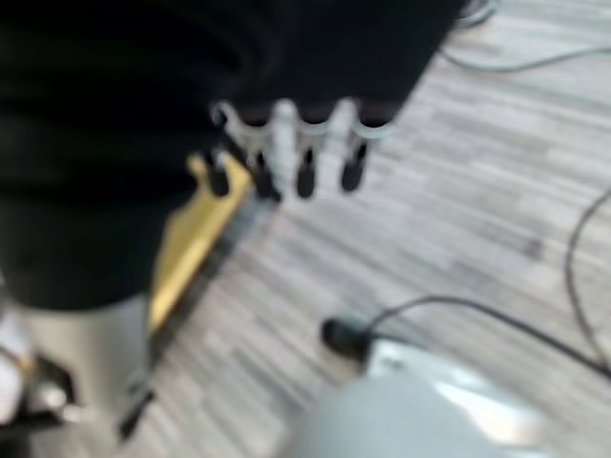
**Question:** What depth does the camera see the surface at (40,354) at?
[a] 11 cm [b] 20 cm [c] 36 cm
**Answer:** [a] 11 cm

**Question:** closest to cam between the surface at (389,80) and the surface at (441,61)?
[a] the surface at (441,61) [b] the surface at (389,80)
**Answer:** [b] the surface at (389,80)

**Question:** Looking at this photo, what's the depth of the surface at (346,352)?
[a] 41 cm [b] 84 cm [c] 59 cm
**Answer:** [c] 59 cm

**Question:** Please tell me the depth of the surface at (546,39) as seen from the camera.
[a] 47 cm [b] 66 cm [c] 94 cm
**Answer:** [b] 66 cm

